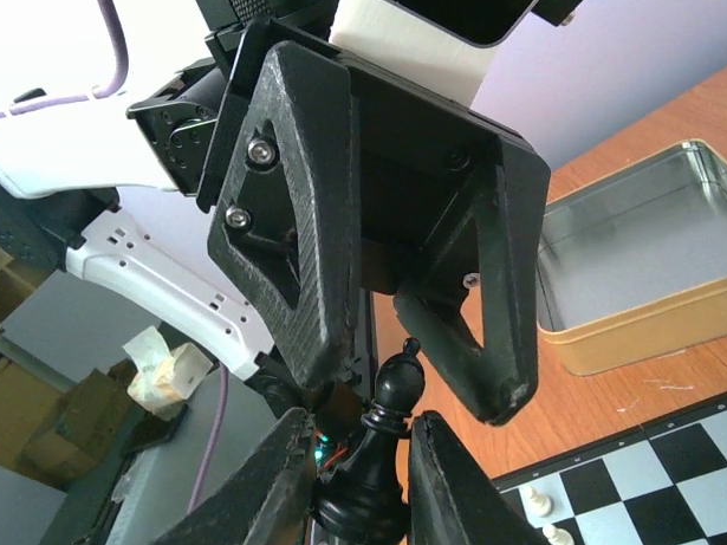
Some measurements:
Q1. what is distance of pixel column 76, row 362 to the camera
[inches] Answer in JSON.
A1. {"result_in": 99.9}

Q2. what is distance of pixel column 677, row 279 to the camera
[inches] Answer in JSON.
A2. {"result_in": 15.9}

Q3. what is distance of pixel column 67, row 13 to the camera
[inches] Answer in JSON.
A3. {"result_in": 20.9}

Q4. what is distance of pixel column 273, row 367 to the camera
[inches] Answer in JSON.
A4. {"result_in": 16.9}

